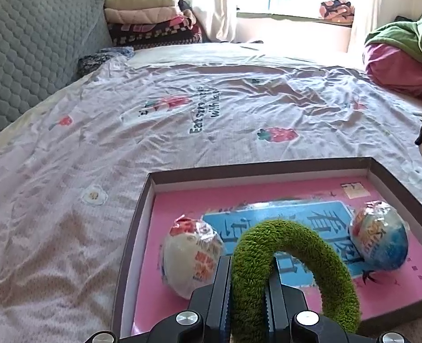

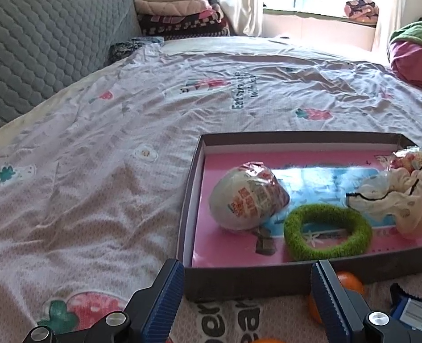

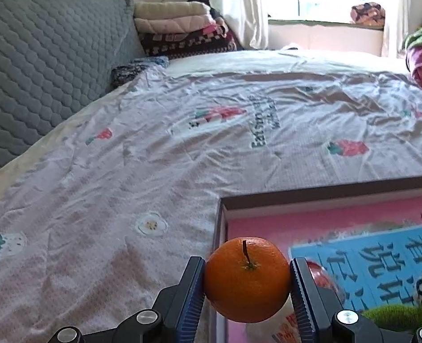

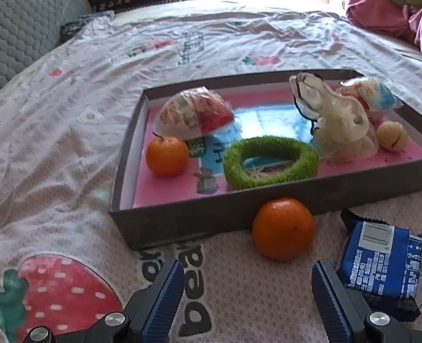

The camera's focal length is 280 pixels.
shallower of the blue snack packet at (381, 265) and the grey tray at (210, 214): The blue snack packet
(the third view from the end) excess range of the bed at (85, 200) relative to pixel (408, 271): 11.6 centimeters
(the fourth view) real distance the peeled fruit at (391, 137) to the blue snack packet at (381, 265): 13.9 centimeters
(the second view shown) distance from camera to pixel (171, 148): 38.1 centimeters
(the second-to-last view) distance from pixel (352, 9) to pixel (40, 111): 282.2 centimeters
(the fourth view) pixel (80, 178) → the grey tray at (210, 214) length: 15.8 centimeters
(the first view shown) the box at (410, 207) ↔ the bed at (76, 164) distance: 46.4 centimeters
